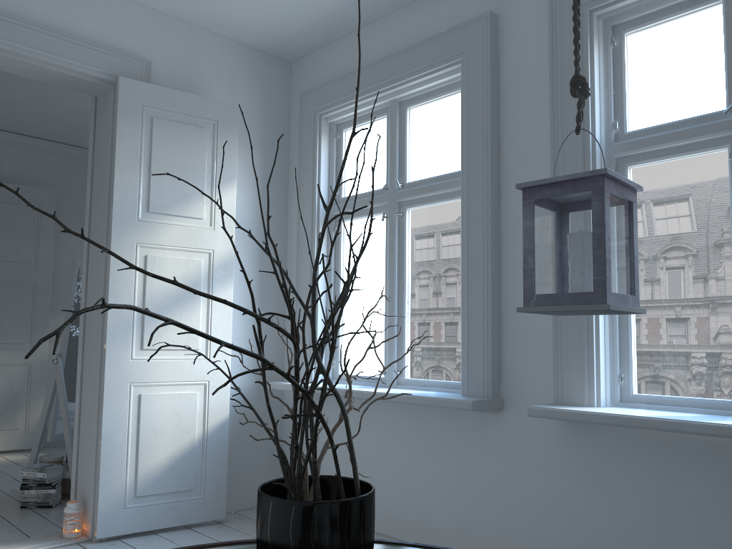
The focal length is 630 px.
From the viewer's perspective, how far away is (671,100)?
2465mm

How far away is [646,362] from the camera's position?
8.08ft

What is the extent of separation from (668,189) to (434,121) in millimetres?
1297

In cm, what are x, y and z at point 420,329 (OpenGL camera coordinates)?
(28, -22, -330)

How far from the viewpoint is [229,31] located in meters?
3.75

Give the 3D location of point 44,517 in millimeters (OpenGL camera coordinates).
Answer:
(-1787, -1285, -3525)

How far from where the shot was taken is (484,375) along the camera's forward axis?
9.27 ft

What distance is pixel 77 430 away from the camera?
11.0 ft

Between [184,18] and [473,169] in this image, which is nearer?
[473,169]

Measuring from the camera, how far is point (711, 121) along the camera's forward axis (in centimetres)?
233

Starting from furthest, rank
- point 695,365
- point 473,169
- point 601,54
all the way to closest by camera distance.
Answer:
point 473,169
point 601,54
point 695,365

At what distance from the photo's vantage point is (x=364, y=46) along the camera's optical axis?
3.65 meters

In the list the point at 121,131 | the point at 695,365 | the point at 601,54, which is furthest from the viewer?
the point at 121,131

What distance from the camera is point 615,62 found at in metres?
2.61

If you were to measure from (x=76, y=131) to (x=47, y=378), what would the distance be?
2258 mm

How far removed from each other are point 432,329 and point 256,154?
1608 mm

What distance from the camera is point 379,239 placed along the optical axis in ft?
11.7

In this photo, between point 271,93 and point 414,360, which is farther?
point 271,93

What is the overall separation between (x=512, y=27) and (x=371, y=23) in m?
1.00

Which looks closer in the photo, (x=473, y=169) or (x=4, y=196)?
(x=473, y=169)

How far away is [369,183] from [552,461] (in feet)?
6.01

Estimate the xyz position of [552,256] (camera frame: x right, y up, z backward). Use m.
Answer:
(0.44, 0.07, -1.51)

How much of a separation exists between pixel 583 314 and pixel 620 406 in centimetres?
106
